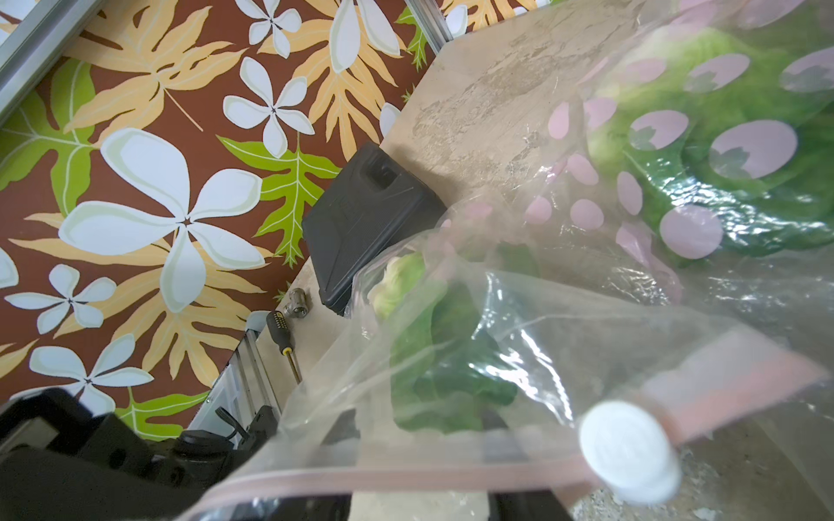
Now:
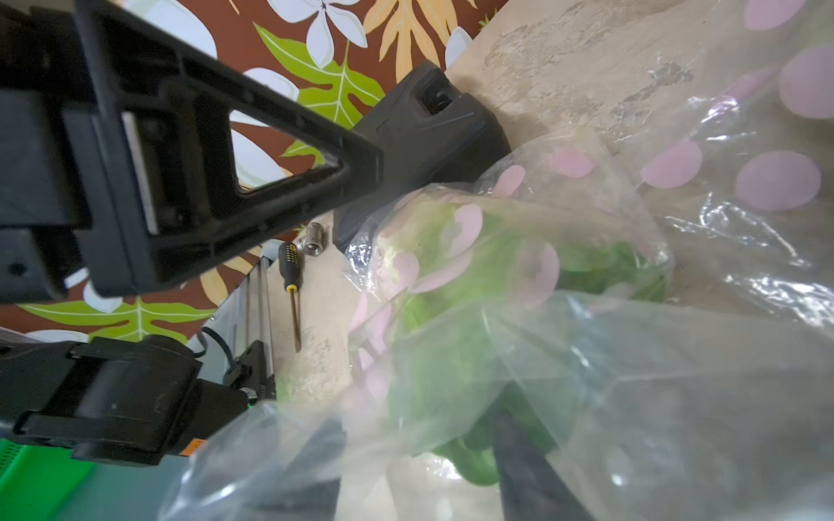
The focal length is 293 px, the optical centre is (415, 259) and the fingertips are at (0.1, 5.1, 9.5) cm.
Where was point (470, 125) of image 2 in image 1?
[412, 196]
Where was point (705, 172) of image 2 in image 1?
[556, 211]
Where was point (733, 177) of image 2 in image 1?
[569, 212]
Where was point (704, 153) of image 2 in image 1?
[553, 201]
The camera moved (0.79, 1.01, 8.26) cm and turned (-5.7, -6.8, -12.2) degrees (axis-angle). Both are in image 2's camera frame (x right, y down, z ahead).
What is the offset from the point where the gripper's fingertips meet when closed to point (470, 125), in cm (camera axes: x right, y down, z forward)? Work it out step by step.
Same point in image 1: (412, 196)
Lens distortion: small, but non-square pixels can throw off triangulation
Estimated depth ≈ 24.9 cm
Right of the camera ≈ 4.7 cm
Down from the camera ≈ -10.7 cm
From the fingertips = (right, down, depth) − fingertips = (4.7, -10.7, 24.9) − (0.1, 5.1, 9.5) = (4.6, -15.8, 15.4) cm
Would closing now pinch that exact spot? no
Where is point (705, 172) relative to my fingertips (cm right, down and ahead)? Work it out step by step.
Same point in image 1: (556, 211)
Lens distortion: small
With the camera's turn undone = (556, 211) rotated by (5.7, 6.8, 12.2) degrees = (615, 214)
Disparity in x = 615 − 705 = -90 px
Pixels from centre = 615 − 415 = 200 px
Depth = (focal length × move right − pixels from centre × move ahead) ÷ disparity = (293 × 0.79 − 200 × 8.26) ÷ (-90) = (231.47 − 1652) ÷ (-90) = -1420.53 ÷ (-90) = 15.8 cm
Right of the camera ≈ 15.7 cm
Down from the camera ≈ -4.4 cm
From the fingertips = (right, down, depth) − fingertips = (15.7, -4.4, 15.8) − (0.1, 5.1, 9.5) = (15.6, -9.5, 6.3) cm
Would closing now pinch that exact spot? no
